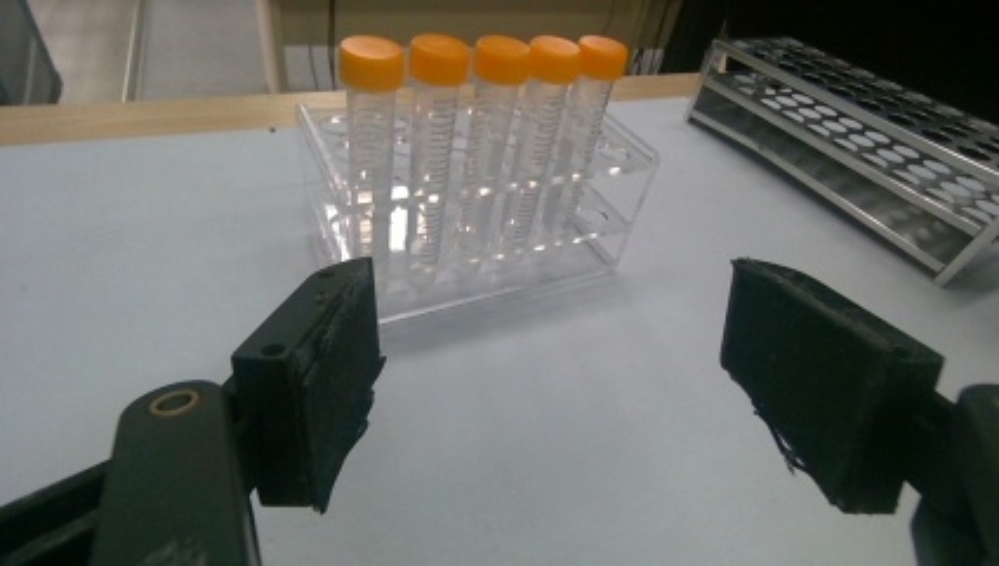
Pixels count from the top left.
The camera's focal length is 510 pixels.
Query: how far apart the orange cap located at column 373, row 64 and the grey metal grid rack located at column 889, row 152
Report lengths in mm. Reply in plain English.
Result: It's about 378 millimeters.
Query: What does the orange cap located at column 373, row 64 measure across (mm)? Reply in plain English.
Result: Close to 20 millimeters.
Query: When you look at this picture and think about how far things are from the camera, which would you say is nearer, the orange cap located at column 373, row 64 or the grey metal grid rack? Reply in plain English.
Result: The orange cap, I think.
